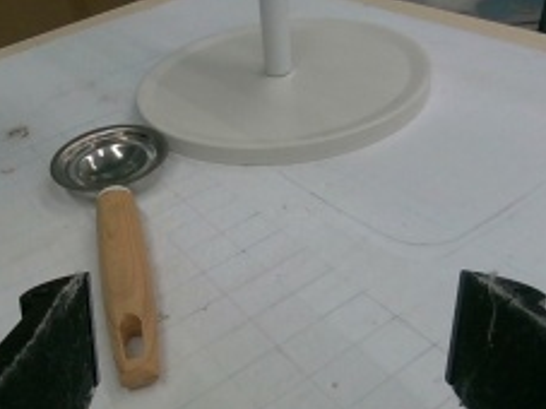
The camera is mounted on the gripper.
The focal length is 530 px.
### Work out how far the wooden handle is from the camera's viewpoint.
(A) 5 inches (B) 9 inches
B

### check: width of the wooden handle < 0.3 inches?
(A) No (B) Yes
A

